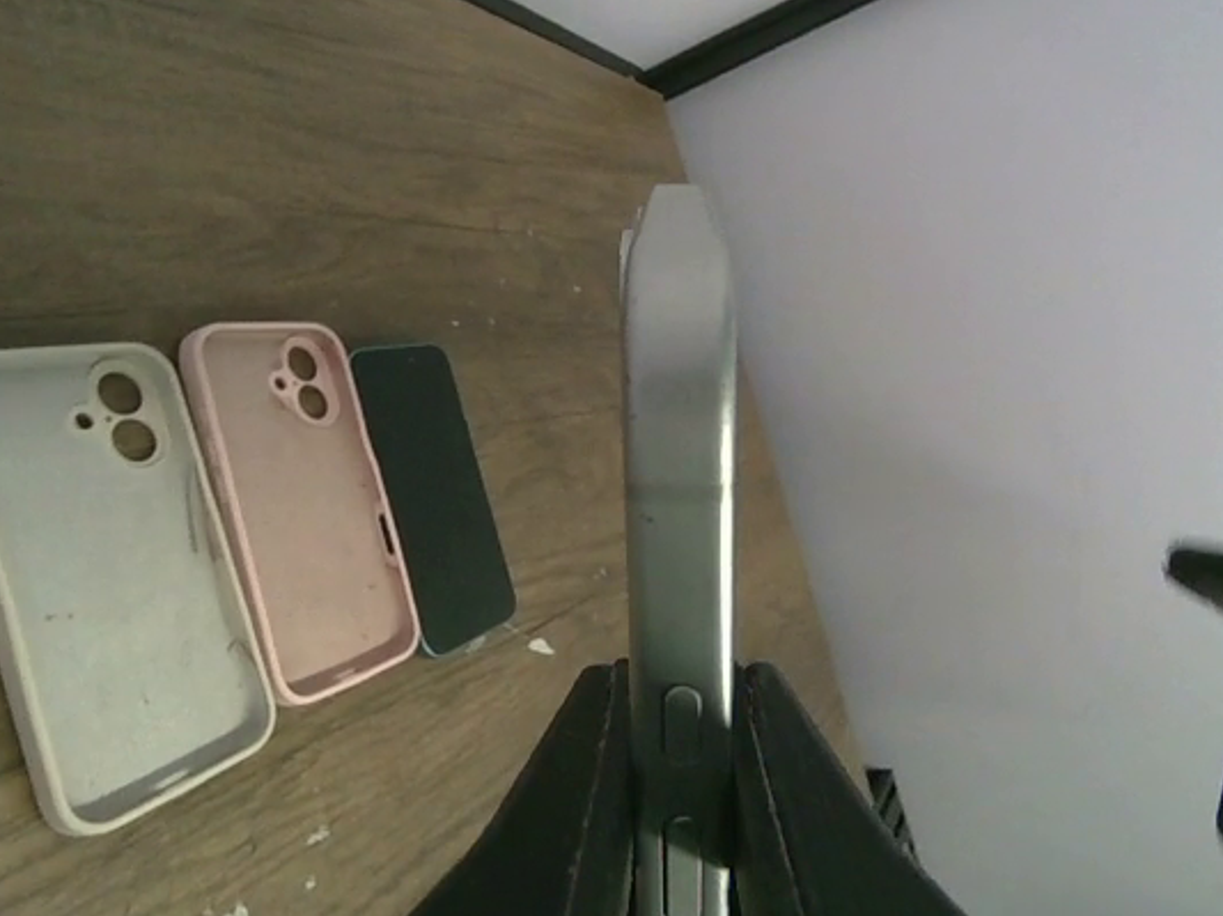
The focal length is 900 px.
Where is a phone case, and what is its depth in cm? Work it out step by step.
Location: (76, 480)
Edge pixels: (40, 350), (168, 799)
Size in pixels = √((168 − 40)² + (799 − 350)²) = 467 px
Real size ≈ 15.3 cm
Depth = focal length × real size ÷ size in pixels = 900 × 15.3 ÷ 467 = 29.5 cm
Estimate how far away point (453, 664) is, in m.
0.42
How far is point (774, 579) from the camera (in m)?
0.78
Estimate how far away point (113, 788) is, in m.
0.28
